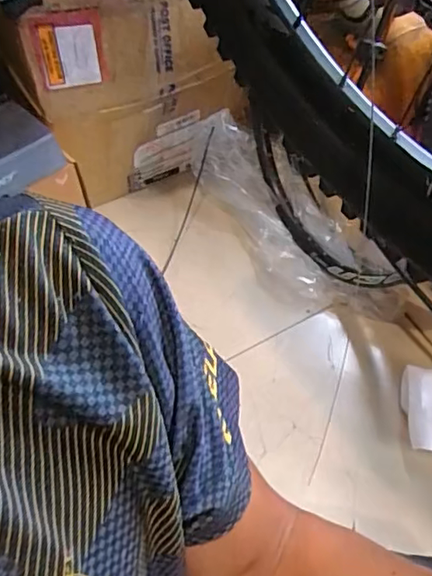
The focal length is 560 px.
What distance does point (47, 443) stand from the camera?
0.23 m

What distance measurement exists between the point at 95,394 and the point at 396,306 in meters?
0.91

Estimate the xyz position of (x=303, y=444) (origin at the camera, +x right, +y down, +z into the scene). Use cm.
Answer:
(14.4, 25.4, 92.8)

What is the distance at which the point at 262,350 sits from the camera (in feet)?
3.46

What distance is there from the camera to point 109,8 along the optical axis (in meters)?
0.86

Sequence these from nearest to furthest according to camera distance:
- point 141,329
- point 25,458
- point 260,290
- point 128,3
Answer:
point 25,458
point 141,329
point 128,3
point 260,290

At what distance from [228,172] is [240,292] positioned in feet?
0.90

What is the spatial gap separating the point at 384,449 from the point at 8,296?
84.7 cm

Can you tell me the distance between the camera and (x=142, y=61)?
963 mm

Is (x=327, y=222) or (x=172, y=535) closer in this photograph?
(x=172, y=535)

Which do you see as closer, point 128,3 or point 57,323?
point 57,323

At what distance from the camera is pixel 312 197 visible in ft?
3.96

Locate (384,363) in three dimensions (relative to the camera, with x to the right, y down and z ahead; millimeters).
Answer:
(326, 145, 1073)

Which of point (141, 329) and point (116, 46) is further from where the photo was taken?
point (116, 46)

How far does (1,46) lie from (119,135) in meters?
0.30

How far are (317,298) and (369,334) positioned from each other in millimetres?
123

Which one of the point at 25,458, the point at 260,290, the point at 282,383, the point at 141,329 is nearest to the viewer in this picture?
the point at 25,458

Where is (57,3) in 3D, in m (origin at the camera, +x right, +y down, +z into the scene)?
(-0.241, -0.431, 0.829)

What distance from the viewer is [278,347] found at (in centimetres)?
105.4

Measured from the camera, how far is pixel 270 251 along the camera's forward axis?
114.5 cm

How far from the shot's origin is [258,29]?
39.1cm

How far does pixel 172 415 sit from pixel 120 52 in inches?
32.39

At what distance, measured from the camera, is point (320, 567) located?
0.34 metres
